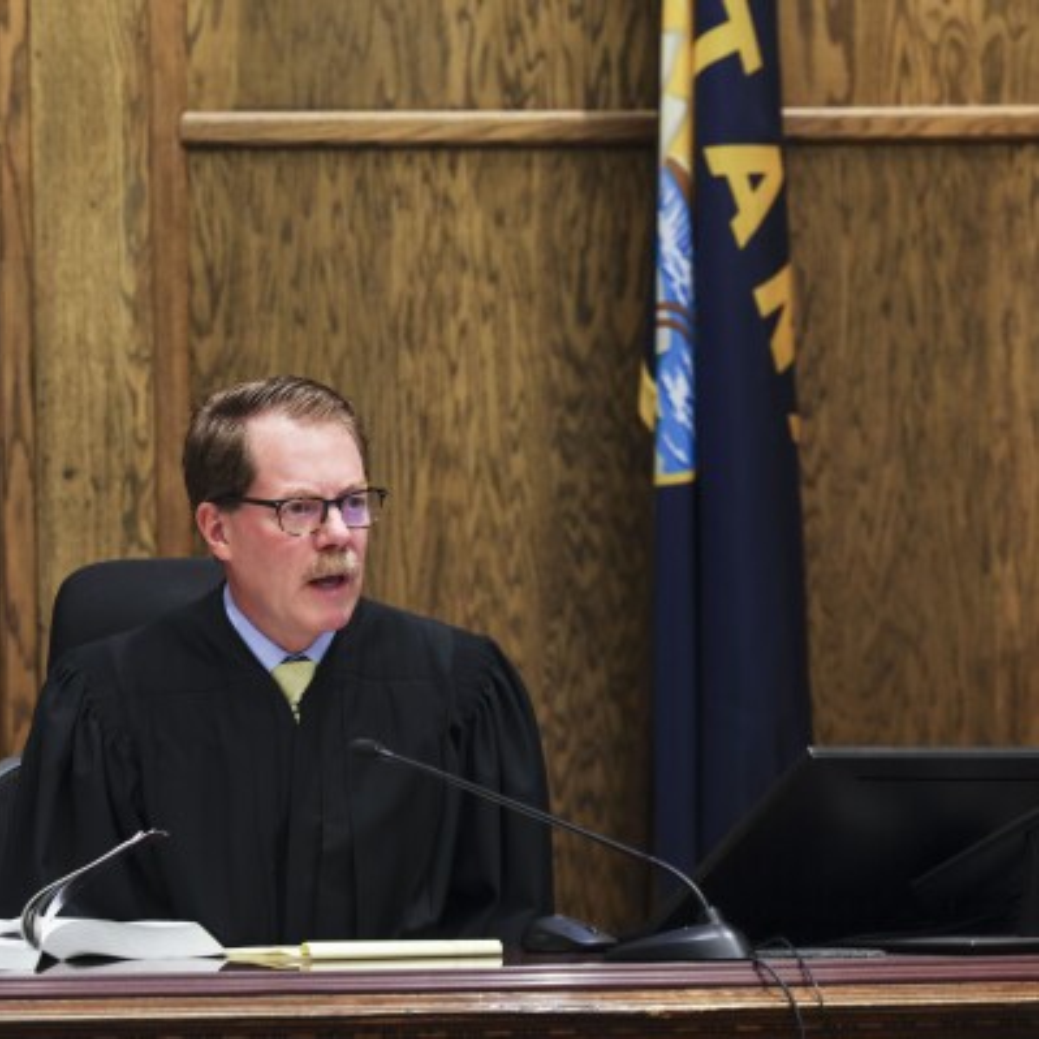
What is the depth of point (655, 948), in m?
4.54
